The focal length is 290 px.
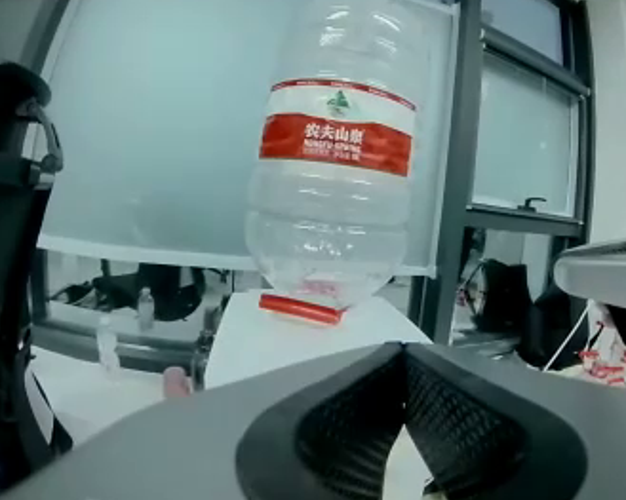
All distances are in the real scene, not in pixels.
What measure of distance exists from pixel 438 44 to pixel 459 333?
1.334 m

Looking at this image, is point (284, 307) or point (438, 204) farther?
point (438, 204)

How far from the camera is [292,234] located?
0.340 metres

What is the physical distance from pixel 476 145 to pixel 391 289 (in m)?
0.678

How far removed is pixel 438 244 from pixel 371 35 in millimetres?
874

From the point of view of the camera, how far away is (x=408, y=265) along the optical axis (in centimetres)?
105.6

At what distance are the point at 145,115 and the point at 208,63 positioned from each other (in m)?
0.261

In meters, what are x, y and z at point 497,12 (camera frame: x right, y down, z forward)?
(0.820, -1.162, 0.909)

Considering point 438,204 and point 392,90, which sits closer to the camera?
point 392,90

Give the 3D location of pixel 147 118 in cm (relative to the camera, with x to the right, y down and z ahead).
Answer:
(-55.8, -40.0, 87.3)

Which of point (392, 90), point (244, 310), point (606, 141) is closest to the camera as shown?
point (392, 90)

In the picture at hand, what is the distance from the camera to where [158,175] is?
907 millimetres

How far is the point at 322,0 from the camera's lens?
29.7cm

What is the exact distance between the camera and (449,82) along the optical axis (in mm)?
935

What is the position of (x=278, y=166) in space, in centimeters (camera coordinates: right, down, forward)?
(-4.2, -9.6, 33.3)

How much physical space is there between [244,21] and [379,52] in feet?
2.744

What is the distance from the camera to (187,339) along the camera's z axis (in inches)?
43.97

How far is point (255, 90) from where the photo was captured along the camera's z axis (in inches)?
35.01

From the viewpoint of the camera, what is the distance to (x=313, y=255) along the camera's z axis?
0.342 meters

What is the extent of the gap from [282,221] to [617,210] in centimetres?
157.3

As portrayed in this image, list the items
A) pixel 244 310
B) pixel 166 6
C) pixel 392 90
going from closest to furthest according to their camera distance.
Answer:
1. pixel 392 90
2. pixel 244 310
3. pixel 166 6

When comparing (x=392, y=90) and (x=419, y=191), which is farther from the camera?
(x=419, y=191)

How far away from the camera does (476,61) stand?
0.874 m
